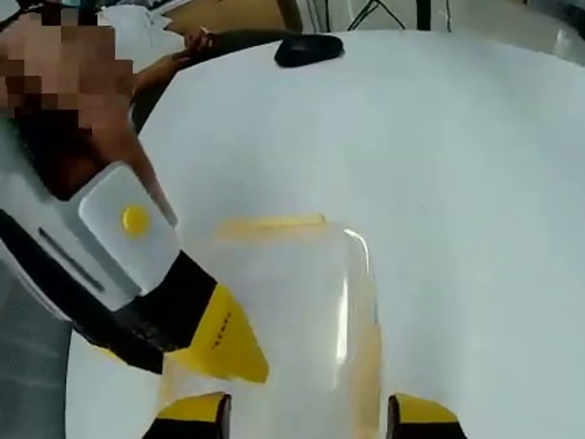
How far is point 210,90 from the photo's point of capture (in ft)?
1.325

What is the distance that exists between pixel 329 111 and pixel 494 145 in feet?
0.597

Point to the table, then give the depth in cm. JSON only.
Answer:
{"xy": [517, 183], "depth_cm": 20.7}

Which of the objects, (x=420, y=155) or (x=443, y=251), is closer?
(x=443, y=251)

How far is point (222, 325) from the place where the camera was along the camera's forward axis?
8.0 centimetres

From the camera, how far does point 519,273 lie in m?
0.170

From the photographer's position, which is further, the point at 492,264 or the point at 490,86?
the point at 490,86

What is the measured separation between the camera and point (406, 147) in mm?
254

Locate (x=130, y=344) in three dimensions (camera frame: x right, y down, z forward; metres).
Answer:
(-0.082, 0.059, 0.116)

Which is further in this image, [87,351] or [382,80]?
[382,80]

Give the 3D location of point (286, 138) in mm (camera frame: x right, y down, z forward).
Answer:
(-7, -86, 296)

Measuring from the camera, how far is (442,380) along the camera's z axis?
0.152m

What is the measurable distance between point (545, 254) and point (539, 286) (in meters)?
0.031

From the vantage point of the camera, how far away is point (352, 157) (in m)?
0.262

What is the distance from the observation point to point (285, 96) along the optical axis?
13.34 inches

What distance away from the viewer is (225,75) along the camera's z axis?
0.419 m

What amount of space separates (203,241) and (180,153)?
0.476 ft

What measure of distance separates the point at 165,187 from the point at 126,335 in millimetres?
229
